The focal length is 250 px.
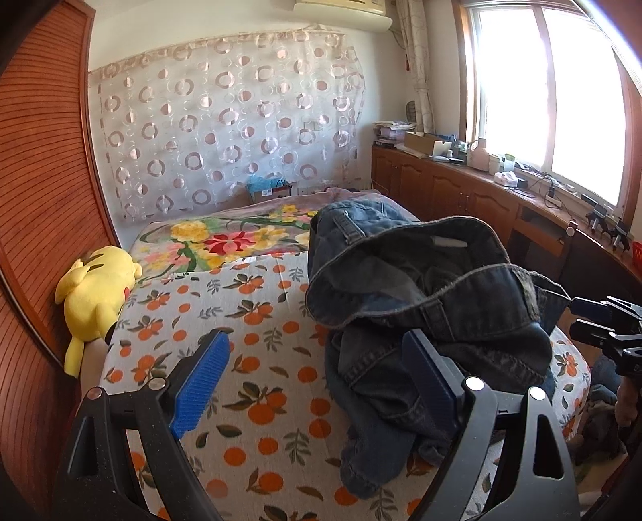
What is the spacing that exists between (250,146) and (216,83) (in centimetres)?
59.9

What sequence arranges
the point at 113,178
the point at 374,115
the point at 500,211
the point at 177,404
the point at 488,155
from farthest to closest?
the point at 374,115, the point at 113,178, the point at 488,155, the point at 500,211, the point at 177,404

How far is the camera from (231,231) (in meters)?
1.08

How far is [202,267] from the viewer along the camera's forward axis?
32.60 inches

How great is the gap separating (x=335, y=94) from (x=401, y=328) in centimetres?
208.3

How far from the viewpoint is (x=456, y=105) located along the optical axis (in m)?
1.37

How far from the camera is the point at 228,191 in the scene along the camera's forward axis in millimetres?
1816

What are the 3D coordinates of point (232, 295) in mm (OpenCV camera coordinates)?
(-119, 38, 344)

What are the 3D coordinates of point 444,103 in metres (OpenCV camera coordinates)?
(1.043, -1.330, 1.464)

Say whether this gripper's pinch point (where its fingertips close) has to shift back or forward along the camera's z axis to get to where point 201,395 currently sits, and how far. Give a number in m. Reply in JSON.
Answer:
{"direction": "back", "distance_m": 0.051}

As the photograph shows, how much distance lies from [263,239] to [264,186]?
0.91 meters

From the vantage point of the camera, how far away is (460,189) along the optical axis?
4.187 feet

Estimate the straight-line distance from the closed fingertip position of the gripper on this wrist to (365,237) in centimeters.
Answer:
8.4

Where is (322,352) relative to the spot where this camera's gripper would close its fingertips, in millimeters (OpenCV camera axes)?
(9, 57, 133)

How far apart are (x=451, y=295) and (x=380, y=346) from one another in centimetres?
6.2

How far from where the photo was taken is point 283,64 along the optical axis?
4.579ft

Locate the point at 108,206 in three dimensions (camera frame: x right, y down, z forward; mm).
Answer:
(-1679, -513, 1450)

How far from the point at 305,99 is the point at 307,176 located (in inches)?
26.04

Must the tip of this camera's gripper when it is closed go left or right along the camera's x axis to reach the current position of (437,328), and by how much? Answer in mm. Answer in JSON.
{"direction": "right", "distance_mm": 75}

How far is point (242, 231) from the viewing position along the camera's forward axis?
3.529 feet

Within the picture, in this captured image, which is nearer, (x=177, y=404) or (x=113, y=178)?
(x=177, y=404)

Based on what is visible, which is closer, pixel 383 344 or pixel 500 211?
pixel 383 344

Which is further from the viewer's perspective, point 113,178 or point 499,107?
point 113,178

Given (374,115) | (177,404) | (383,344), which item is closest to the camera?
(177,404)

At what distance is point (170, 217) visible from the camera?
1.73m

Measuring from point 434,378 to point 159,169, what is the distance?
80.62 inches

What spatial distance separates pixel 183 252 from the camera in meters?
0.89
